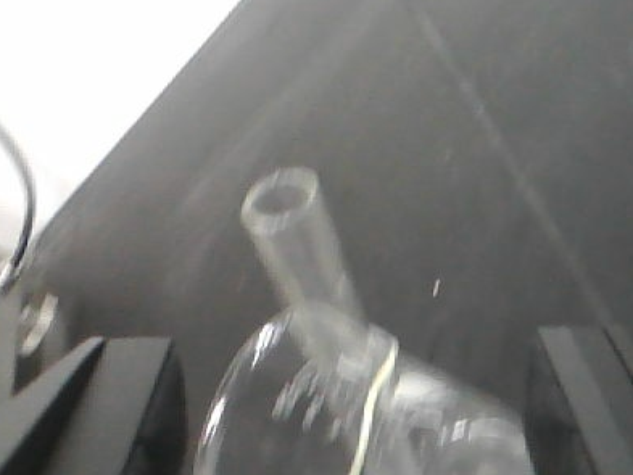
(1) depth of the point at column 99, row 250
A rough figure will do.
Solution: 69 cm.
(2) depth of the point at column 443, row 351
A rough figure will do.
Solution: 35 cm.
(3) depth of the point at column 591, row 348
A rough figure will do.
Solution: 10 cm.
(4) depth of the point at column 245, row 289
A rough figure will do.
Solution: 50 cm.
